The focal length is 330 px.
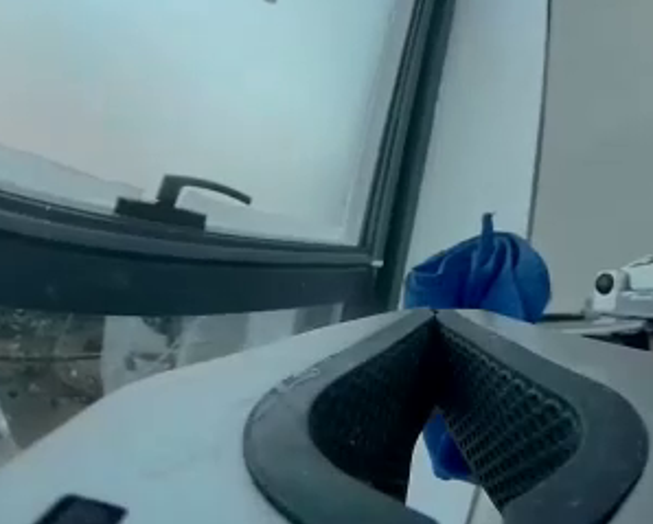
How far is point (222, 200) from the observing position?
502mm

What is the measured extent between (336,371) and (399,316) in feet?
0.114

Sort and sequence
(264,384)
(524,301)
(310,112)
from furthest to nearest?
(310,112) → (524,301) → (264,384)

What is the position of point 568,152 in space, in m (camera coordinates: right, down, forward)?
(0.454, -0.185, 0.493)

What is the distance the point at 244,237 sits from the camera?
538 mm

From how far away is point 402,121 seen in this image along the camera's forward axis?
672mm

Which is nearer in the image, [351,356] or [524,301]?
[351,356]

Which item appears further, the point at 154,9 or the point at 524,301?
the point at 154,9

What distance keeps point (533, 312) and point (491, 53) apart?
69.5 centimetres

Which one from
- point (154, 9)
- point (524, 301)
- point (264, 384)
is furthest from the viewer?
point (154, 9)

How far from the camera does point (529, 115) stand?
530mm

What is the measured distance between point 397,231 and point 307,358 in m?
0.660

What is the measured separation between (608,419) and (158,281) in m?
0.471

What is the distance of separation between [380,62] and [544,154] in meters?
0.415

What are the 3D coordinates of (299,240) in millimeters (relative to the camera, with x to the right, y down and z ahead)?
(-50, -38, 624)

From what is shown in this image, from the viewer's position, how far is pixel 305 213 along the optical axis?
62.4 centimetres

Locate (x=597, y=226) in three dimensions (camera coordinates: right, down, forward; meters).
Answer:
(0.474, -0.031, 0.471)

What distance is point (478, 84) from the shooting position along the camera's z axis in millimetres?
602

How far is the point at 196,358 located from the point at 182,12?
56.8cm

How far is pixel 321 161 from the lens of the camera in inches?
24.01

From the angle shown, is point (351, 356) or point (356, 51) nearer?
point (351, 356)

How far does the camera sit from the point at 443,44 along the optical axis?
2.138 feet

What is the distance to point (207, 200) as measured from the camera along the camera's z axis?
485mm
